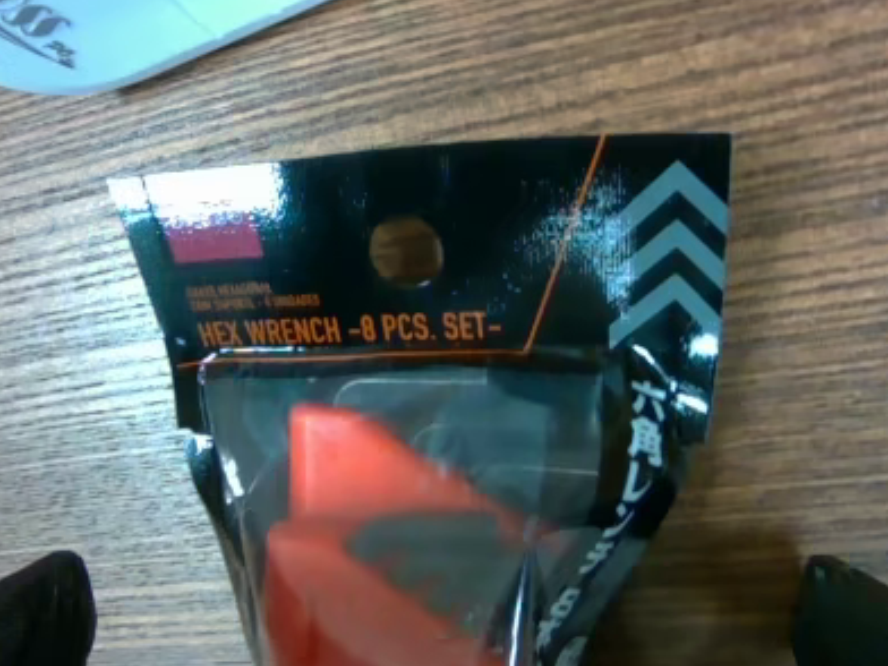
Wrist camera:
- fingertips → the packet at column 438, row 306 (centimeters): 3.7
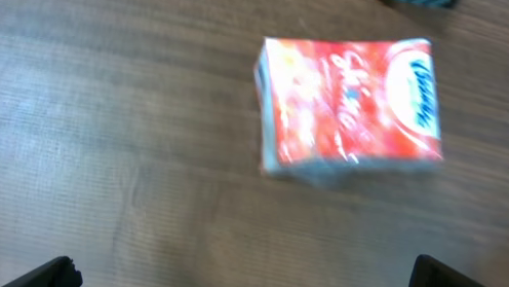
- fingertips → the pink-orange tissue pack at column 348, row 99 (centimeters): 8.1
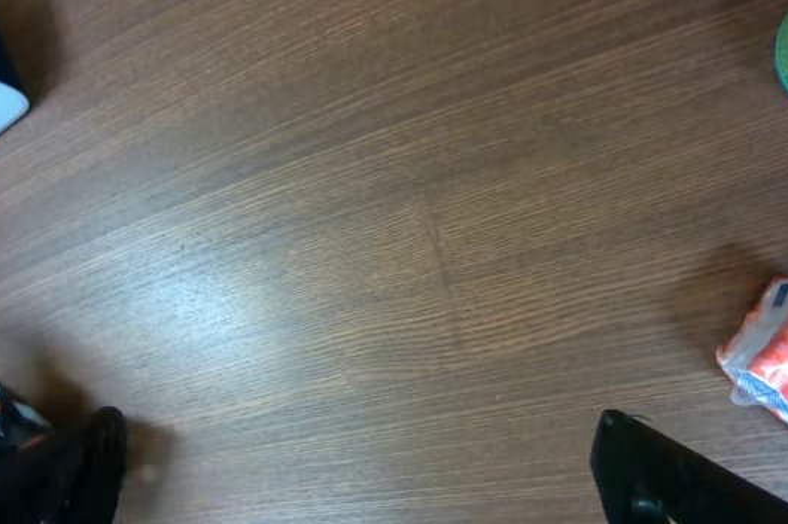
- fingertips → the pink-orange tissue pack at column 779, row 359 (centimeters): 20.9
